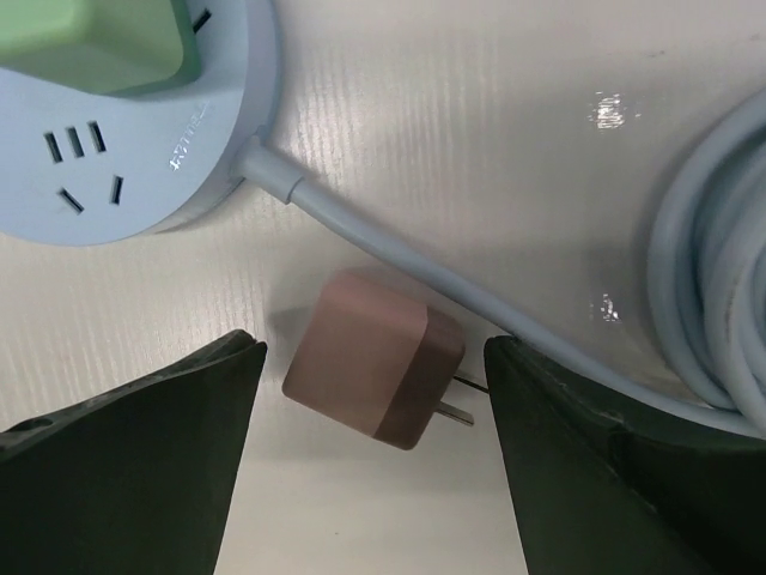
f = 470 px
gap fingertips the teal plug located at <97, 47>: 10 centimetres.
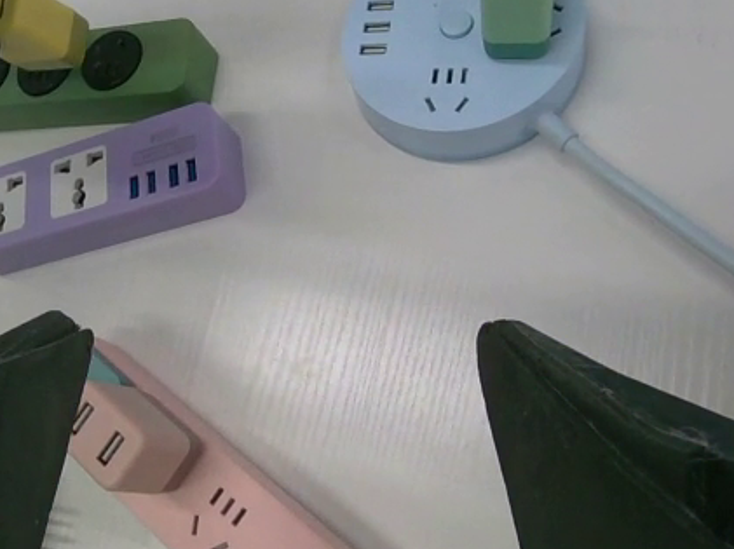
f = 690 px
gap fingertips the plug located at <39, 32>: 23 centimetres.
